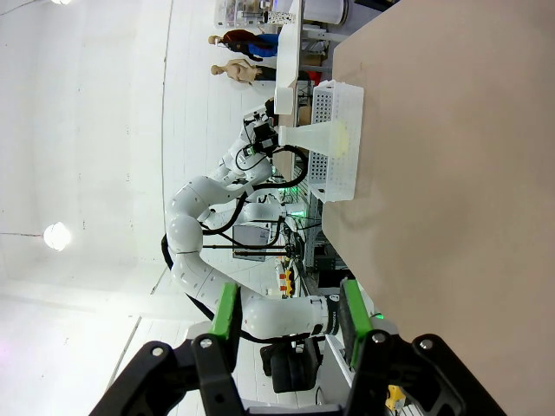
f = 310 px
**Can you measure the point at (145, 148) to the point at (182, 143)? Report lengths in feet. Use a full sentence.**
The Euclidean distance from the point at (145, 148) to the point at (182, 143) measures 1.7ft.

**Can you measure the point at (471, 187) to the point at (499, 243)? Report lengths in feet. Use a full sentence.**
The Euclidean distance from the point at (471, 187) to the point at (499, 243) measures 0.3ft.

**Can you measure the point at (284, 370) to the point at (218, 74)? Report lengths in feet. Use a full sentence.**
The Euclidean distance from the point at (284, 370) to the point at (218, 74) measures 11.3ft.

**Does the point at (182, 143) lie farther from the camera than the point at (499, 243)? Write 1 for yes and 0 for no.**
1

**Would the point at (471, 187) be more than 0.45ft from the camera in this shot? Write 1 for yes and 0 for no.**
1

